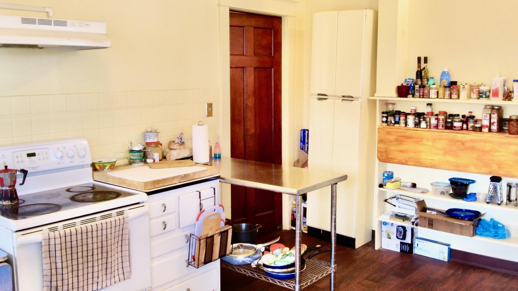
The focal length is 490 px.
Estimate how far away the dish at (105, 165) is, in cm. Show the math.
Edge pixels: (91, 165), (115, 163)
Real span ~ 16.7 cm
Span in the image = sqrt((115 - 91)**2 + (165 - 163)**2) = 24 px
Depth = focal length * real span / span in the image = 490 * 16.7 / 24 = 341.0 cm
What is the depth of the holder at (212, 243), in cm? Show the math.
Edge pixels: (188, 252), (231, 241)
Real span ~ 30.7 cm
Span in the image = sqrt((231 - 188)**2 + (252 - 241)**2) = 44 px
Depth = focal length * real span / span in the image = 490 * 30.7 / 44 = 341.9 cm
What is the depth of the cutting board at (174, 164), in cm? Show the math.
Edge pixels: (147, 164), (195, 163)
Real span ~ 34.8 cm
Span in the image = sqrt((195 - 147)**2 + (164 - 163)**2) = 48 px
Depth = focal length * real span / span in the image = 490 * 34.8 / 48 = 355.2 cm
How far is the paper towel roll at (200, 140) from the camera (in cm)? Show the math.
Edge pixels: (201, 123), (200, 163)
Real span ~ 32.6 cm
Span in the image = sqrt((201 - 200)**2 + (163 - 123)**2) = 40 px
Depth = focal length * real span / span in the image = 490 * 32.6 / 40 = 399.4 cm
